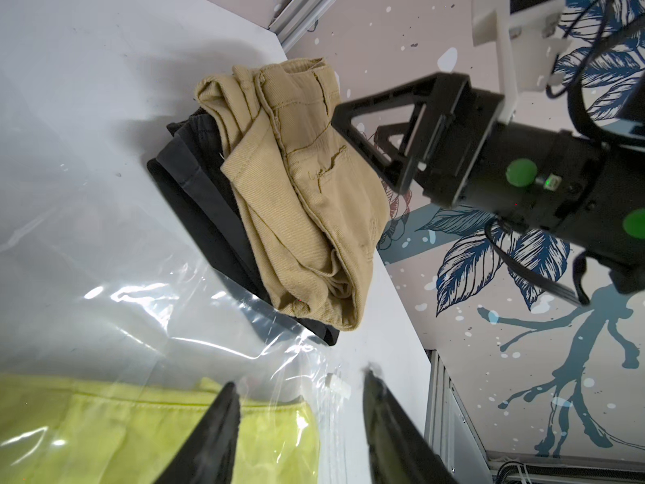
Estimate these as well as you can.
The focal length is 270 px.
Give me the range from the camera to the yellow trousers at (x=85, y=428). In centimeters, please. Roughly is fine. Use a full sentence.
Relative to the camera, the yellow trousers at (x=85, y=428) sits at a depth of 11 centimeters.
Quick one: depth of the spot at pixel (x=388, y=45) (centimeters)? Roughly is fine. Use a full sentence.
The depth of the spot at pixel (x=388, y=45) is 49 centimeters.
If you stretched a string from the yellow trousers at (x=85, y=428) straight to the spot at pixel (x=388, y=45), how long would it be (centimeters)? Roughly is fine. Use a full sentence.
Between the yellow trousers at (x=85, y=428) and the spot at pixel (x=388, y=45), the distance is 60 centimeters.
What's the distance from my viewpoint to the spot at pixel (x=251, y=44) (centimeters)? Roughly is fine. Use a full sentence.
The estimated depth of the spot at pixel (x=251, y=44) from the camera is 42 centimeters.
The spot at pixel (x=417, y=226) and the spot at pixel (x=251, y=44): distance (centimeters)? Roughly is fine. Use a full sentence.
The straight-line distance between the spot at pixel (x=417, y=226) and the spot at pixel (x=251, y=44) is 44 centimeters.
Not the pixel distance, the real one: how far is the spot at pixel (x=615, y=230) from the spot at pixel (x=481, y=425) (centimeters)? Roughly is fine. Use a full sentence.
distance from the spot at pixel (x=615, y=230) to the spot at pixel (x=481, y=425) is roughly 69 centimeters
